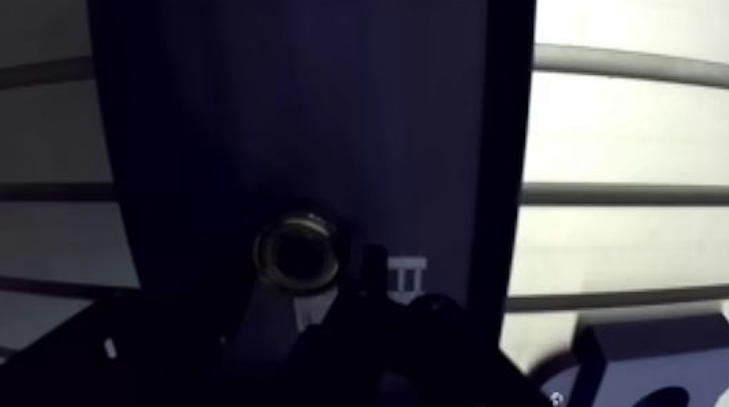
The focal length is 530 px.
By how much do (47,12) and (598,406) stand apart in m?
0.270

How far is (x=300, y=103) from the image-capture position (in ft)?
0.541

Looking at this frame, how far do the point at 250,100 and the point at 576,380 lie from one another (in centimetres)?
17.7

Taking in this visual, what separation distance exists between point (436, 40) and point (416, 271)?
8.3 cm

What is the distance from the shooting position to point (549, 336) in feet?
0.690

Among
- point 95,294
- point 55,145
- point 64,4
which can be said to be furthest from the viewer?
point 95,294

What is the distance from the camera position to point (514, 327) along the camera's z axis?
20.9 centimetres

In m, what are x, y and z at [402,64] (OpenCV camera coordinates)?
(0.012, -0.043, 0.158)

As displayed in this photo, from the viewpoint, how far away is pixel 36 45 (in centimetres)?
16.2

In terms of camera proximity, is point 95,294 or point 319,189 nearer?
point 319,189

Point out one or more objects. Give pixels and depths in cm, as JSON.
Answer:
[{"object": "housing", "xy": [662, 351], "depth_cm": 18.8}]

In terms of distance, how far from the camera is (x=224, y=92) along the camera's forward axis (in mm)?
164

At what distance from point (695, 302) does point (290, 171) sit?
18.7 centimetres

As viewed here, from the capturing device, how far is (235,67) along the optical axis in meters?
0.160

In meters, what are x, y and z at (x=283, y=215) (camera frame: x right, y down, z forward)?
(-0.027, 0.004, 0.175)

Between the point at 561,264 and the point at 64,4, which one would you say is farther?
the point at 561,264

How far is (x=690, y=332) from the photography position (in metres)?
0.195

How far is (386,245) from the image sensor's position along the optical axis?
186 millimetres
